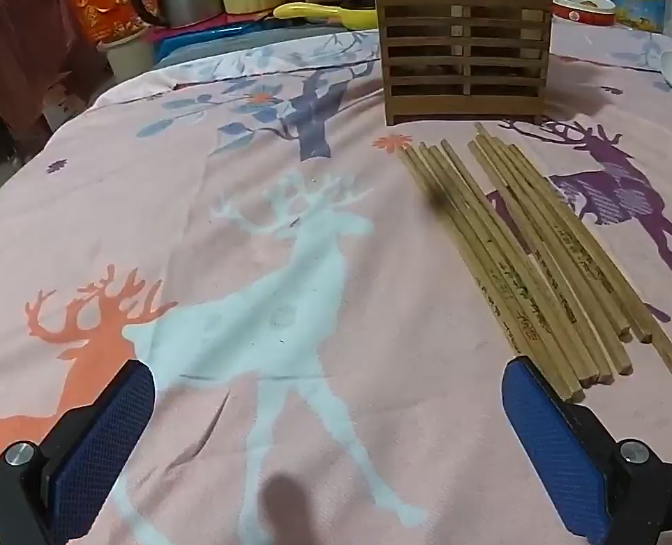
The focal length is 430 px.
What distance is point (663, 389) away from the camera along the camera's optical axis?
0.475 feet

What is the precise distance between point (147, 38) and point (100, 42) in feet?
3.48

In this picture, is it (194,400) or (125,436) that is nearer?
(125,436)

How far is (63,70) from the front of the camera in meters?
1.52

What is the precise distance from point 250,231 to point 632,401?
0.22m

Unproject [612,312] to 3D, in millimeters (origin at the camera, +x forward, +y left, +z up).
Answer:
(174, -131, -21)

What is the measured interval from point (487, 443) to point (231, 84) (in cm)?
46.3

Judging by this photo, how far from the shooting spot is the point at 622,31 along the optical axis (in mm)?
494

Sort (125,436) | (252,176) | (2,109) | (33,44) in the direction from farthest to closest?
1. (33,44)
2. (2,109)
3. (252,176)
4. (125,436)

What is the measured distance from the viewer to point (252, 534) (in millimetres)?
128

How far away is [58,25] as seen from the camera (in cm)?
139.2

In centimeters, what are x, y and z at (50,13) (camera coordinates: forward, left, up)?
(131.5, 126.0, 111.1)

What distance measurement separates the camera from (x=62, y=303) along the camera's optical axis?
215 mm

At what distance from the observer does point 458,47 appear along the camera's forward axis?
0.30 meters

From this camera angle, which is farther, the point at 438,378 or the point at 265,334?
the point at 265,334

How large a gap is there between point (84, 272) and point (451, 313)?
0.21 metres

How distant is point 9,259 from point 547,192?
0.38 metres

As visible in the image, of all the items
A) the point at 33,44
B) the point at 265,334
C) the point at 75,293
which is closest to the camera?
the point at 265,334

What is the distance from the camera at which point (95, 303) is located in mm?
213

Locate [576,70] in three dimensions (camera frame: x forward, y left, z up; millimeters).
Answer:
(409, -287, 234)

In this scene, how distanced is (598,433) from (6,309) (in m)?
0.30

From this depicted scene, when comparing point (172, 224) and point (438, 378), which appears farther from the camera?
point (172, 224)

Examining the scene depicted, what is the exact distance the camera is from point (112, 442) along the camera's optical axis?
0.09 meters
